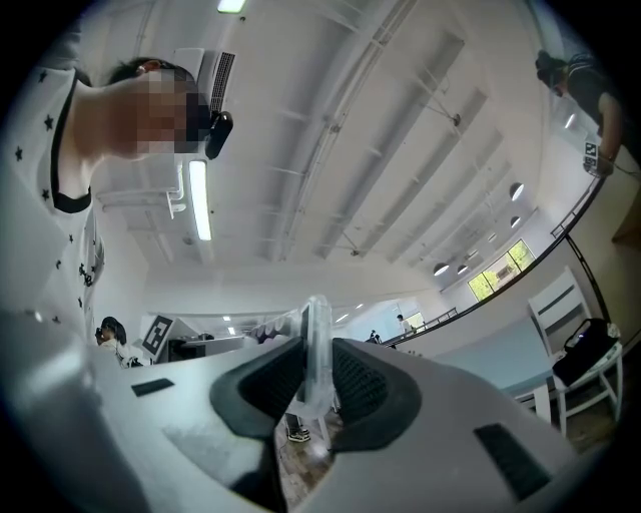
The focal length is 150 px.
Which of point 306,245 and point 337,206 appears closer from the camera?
point 337,206

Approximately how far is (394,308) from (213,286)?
19.835 feet

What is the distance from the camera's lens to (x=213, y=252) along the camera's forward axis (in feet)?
9.028

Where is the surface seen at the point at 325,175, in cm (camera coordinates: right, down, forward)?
(7.4, -143.9, 237.2)

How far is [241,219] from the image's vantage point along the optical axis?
2461 millimetres

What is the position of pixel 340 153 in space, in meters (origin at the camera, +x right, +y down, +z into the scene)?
(0.312, -1.719, 2.129)

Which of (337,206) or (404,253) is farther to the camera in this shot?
(404,253)

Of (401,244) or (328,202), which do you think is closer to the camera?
(328,202)

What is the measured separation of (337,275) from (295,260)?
114.9 cm

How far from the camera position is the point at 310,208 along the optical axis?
111.59 inches

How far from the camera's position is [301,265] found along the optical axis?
3652 millimetres

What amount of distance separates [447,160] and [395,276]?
3807mm

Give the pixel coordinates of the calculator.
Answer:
(315, 346)

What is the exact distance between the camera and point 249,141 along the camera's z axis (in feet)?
5.189

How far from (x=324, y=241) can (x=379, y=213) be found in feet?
5.168

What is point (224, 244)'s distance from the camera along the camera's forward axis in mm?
2724

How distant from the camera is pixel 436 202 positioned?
3.625m

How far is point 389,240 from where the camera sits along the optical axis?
14.848 feet
